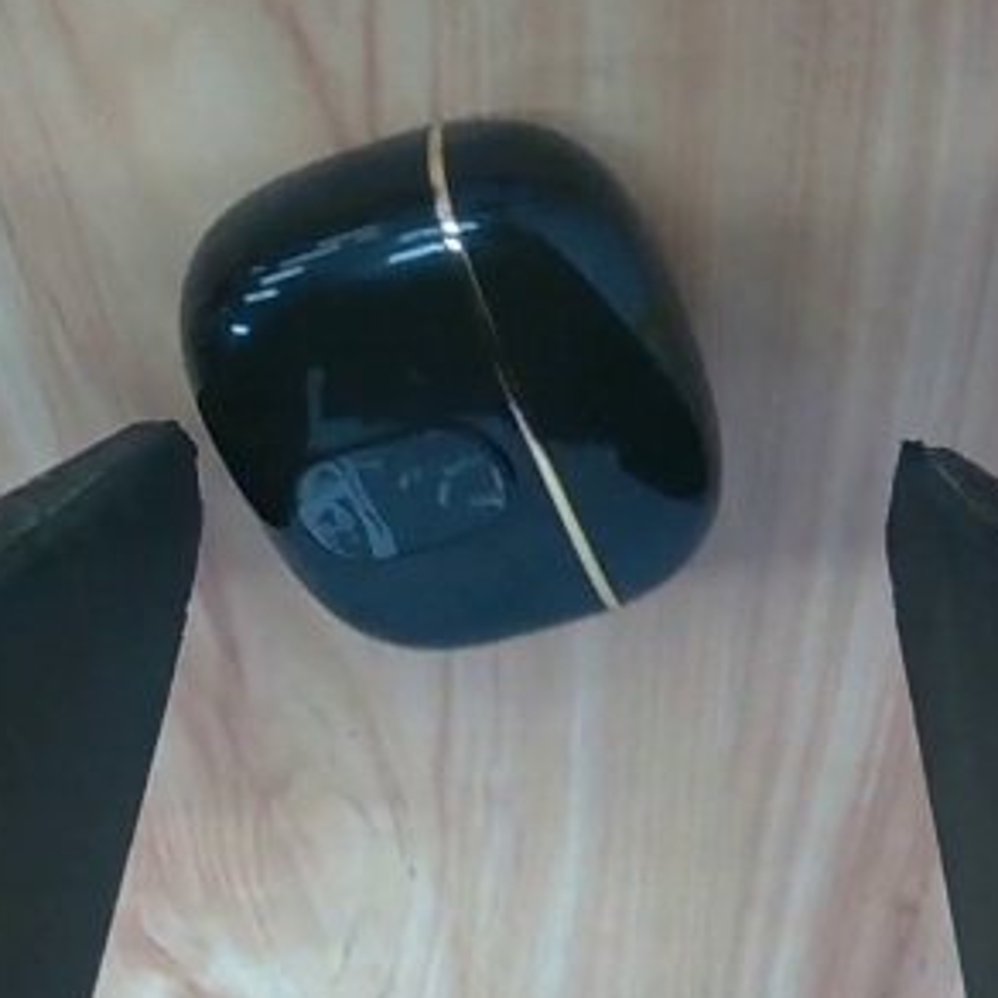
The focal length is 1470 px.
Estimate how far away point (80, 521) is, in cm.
12.1
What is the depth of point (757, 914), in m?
0.207
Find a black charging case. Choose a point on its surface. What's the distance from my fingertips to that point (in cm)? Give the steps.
Where the fingertips would meet: pixel (534, 477), depth ≈ 14.9 cm
Black charging case: pixel (442, 360), depth ≈ 12.6 cm
Forward = object depth - fingertip depth = 12.6 - 14.9 = -2.3 cm
Right of the fingertips ≈ -0.7 cm
Down from the fingertips ≈ -1.3 cm
Straight-line distance = √(forward² + right² + down²) = √((-2.3)² + (-0.7)² + (-1.3)²) = 2.7 cm
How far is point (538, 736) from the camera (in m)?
0.184
